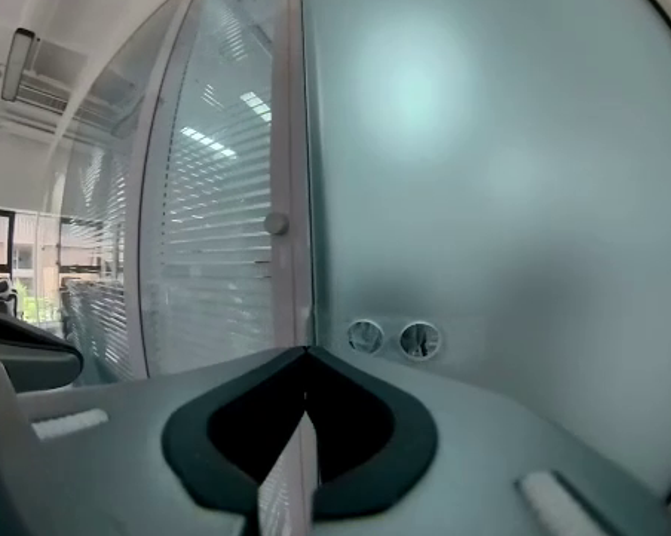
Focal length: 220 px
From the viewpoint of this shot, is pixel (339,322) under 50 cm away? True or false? true
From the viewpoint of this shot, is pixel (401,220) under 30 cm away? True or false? true
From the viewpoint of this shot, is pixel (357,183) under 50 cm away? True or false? true
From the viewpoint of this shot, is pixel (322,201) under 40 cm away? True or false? true
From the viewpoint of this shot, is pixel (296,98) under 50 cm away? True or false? true
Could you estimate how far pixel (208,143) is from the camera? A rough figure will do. Approximately 32 cm.
